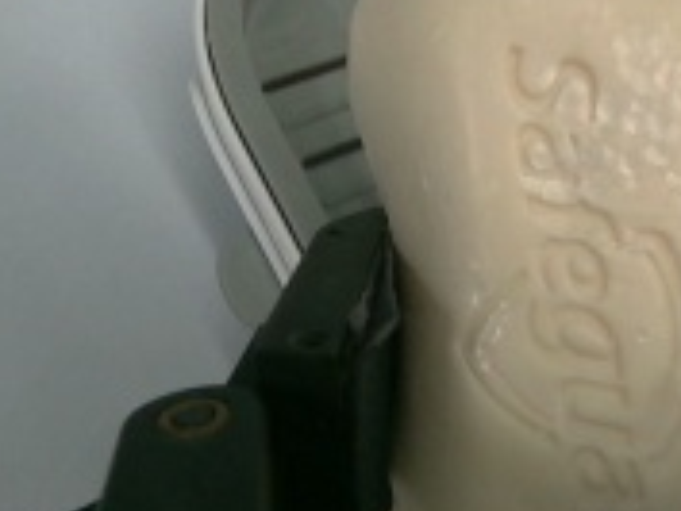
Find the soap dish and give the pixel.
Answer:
[267,90]

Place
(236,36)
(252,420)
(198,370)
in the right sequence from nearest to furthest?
(252,420), (236,36), (198,370)

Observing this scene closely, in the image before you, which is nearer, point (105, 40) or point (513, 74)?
point (513, 74)

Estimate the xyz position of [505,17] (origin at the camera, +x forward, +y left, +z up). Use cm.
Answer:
(8.0, -1.6, 2.4)

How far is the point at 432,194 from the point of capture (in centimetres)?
8.3

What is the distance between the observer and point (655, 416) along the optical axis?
7.7 centimetres

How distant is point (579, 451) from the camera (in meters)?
0.078

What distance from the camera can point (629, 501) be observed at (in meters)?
0.077

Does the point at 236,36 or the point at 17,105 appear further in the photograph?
the point at 17,105

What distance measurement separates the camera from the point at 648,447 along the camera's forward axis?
0.077m

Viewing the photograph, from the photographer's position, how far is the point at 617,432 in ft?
0.256

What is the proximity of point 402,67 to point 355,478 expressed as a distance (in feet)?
0.132

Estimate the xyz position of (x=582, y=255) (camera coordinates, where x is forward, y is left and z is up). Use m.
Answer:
(0.079, -0.024, 0.000)

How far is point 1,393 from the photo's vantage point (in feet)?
0.625

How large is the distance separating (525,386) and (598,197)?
2.0 cm

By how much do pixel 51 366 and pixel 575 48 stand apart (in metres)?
0.146

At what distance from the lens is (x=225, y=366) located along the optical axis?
0.625ft
